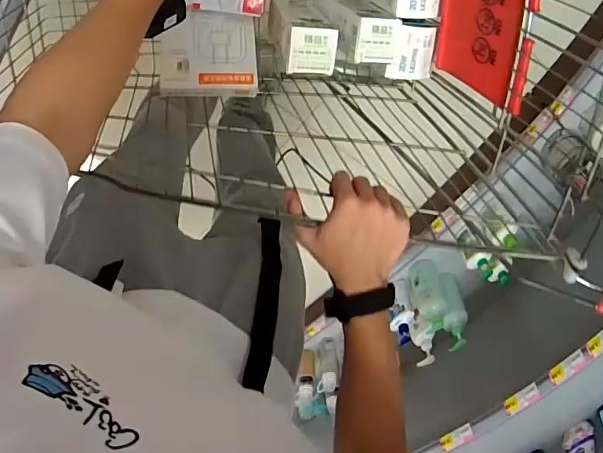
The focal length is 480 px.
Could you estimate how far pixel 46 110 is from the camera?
0.296m

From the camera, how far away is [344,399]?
49.5 centimetres

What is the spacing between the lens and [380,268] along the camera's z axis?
50.7 cm

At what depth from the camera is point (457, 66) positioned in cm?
61.1

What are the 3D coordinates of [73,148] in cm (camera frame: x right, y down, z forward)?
(-17.0, -5.6, 32.9)

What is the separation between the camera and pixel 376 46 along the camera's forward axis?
1.932 feet

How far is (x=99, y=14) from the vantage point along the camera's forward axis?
1.179 feet

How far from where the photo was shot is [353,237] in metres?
0.491

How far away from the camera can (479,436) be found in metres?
0.992

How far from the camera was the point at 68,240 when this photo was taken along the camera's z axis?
55.9cm
